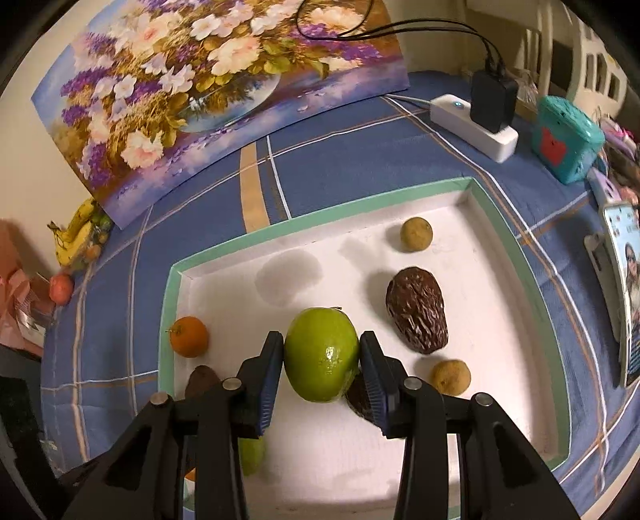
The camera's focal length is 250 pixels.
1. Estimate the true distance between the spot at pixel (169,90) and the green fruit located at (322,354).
approximately 39.2 cm
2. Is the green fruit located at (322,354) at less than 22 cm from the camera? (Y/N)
Y
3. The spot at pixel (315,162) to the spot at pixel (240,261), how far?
approximately 13.9 cm
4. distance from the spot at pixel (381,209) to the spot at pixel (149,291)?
approximately 27.8 cm
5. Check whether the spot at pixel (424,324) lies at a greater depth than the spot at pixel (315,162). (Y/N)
N
